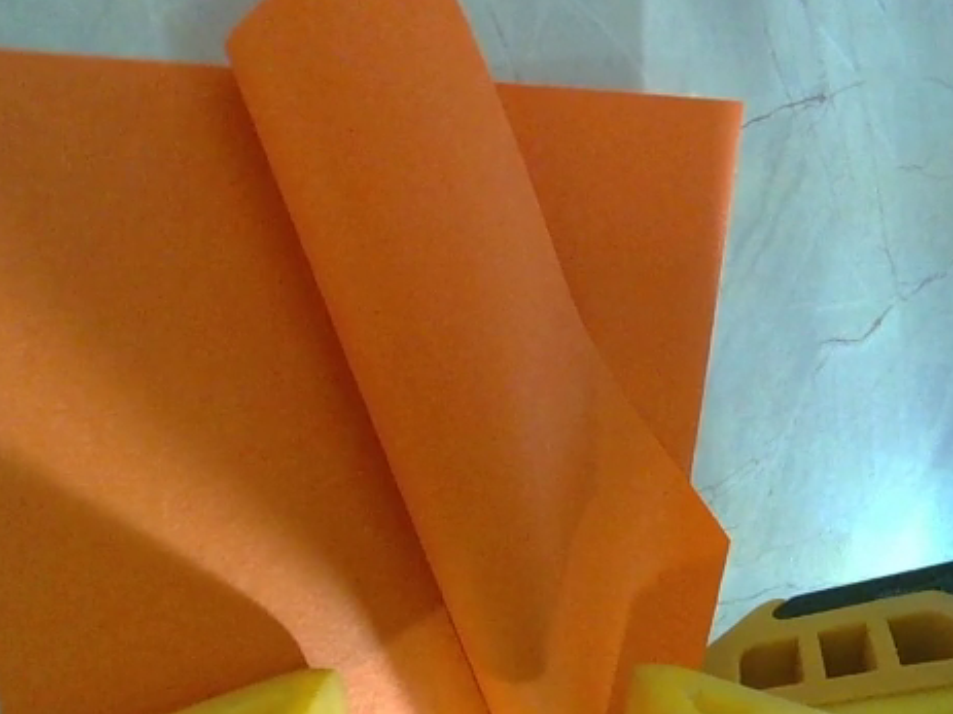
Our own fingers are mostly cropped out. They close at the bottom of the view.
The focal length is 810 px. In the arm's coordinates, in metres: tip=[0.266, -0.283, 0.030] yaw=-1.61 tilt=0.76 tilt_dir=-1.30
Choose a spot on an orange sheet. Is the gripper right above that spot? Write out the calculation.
Orange sheet: pixel (188, 515)
Spot straight below the gripper: (424, 671)
Error right in the image ≈ -0.027 m
Error up in the image ≈ 0.028 m
Image right, in the arm's axes = (cos(yaw), sin(yaw)) = (cos(-1.61), sin(-1.61)) = (-0.039, -0.999)
Image up, in the arm's axes = (-sin(yaw), cos(yaw)) = (0.999, -0.039)
Move = error right · image right + error up · image up = -0.027 · (-0.039, -0.999) + 0.028 · (0.999, -0.039) = (0.029, 0.026) m
New position = tip + move = (0.266, -0.283) + (0.029, 0.026) = (0.295, -0.257) m
Length of the move = √(0.029² + 0.026²) = 0.039 m
Lined up (within 0.02 m)? 0.039 ≥ 0.02, so no
